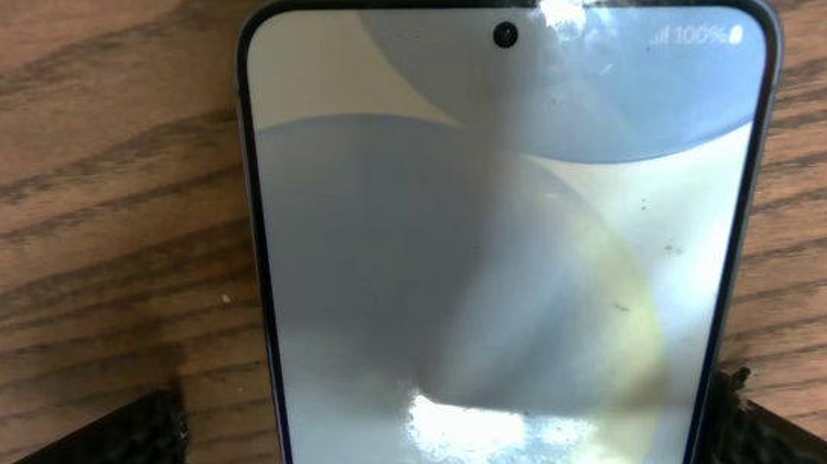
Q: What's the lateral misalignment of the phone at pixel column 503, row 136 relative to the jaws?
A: Right 13 mm
